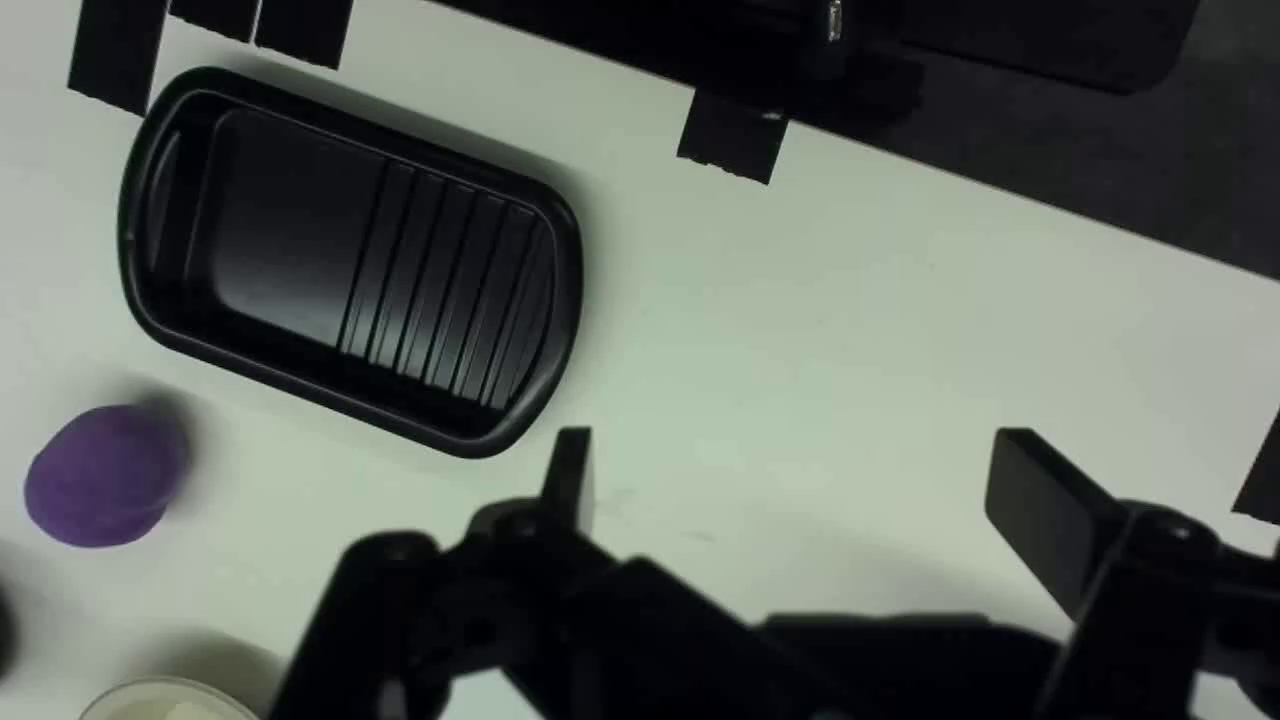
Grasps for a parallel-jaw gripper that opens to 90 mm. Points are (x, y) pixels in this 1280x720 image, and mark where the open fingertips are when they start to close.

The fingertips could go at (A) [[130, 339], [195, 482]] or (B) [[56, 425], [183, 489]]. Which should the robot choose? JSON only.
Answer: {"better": "B", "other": "slips"}

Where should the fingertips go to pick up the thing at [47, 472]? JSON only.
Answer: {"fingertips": [[82, 403], [152, 542]]}

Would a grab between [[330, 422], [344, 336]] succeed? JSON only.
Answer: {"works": true}

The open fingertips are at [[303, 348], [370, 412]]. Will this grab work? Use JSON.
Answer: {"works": false, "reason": "too_narrow"}

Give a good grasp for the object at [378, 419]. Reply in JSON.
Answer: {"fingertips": [[320, 409], [337, 342]]}

